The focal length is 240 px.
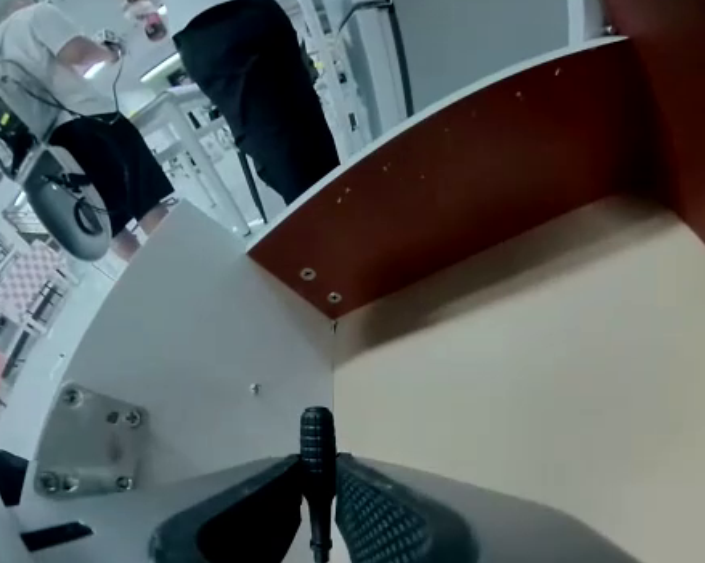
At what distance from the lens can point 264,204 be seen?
1.374m

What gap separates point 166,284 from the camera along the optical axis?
0.113 metres

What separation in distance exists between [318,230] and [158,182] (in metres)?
0.993

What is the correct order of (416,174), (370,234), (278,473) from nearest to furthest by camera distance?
(278,473), (416,174), (370,234)

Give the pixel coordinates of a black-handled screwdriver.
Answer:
[317, 477]

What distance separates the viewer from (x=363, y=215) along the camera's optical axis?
6.13 inches

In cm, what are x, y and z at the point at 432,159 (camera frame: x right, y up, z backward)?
(4.5, 6.9, -13.5)

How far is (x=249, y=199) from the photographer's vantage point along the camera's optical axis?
5.090ft

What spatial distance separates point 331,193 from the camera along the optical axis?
0.147 meters

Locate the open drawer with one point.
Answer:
[564,385]

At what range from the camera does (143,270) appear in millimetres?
106

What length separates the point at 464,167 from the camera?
0.447 feet

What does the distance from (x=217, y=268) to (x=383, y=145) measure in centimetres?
12.2

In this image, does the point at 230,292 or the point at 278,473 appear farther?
the point at 230,292

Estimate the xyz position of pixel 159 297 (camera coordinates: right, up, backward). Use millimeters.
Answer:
(-101, -4, -106)

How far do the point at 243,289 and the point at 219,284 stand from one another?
1.7 centimetres

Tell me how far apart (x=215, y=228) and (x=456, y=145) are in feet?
0.518

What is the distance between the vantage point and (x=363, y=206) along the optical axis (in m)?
0.152

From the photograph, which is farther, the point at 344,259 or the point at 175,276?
the point at 344,259
